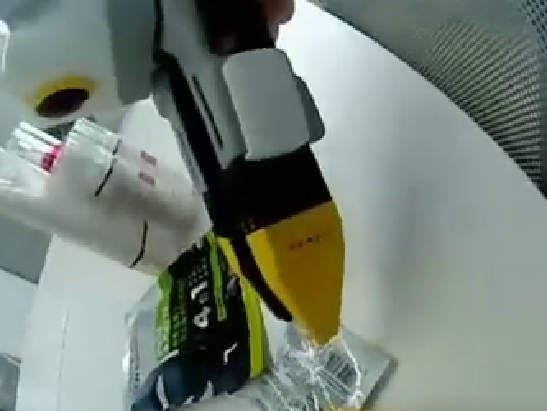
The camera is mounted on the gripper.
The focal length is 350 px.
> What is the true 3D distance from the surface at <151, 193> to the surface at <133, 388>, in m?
It's about 0.152 meters.
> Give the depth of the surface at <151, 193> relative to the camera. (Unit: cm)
It's 24.6 centimeters away.
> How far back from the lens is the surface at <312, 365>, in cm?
That's 13.7 centimeters.
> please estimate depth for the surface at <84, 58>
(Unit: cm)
Its depth is about 10.1 centimeters.
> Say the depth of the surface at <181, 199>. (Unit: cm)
Approximately 26.5 centimeters.
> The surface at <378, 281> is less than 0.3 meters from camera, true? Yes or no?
yes
